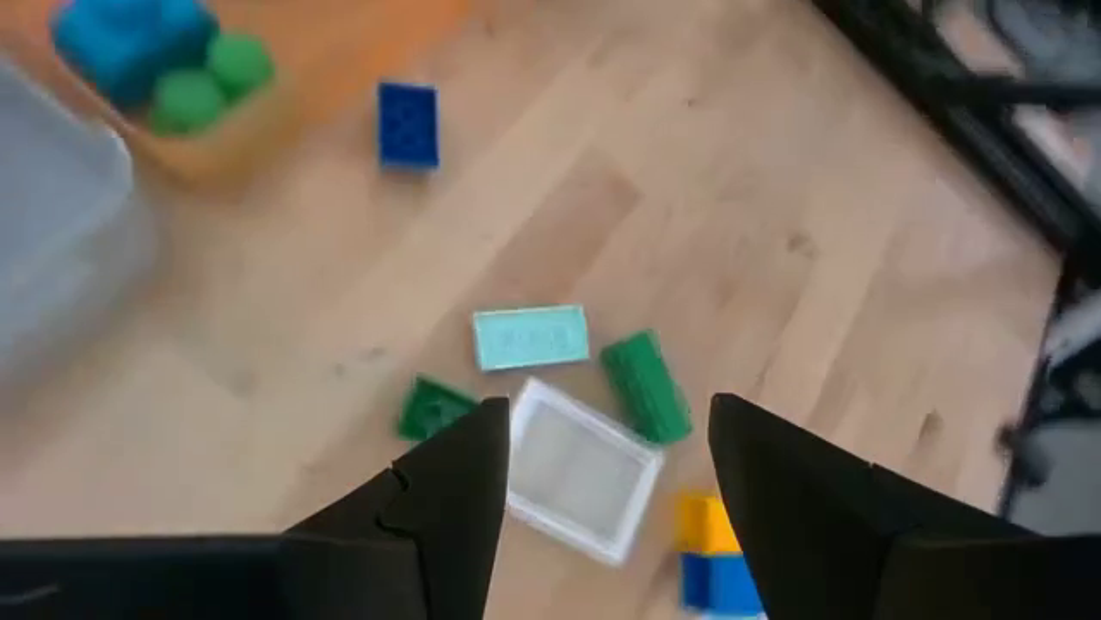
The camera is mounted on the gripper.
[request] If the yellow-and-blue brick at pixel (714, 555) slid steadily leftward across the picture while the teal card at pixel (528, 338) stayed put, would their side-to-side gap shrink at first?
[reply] yes
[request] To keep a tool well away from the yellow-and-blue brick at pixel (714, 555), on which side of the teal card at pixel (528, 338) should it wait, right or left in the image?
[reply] left
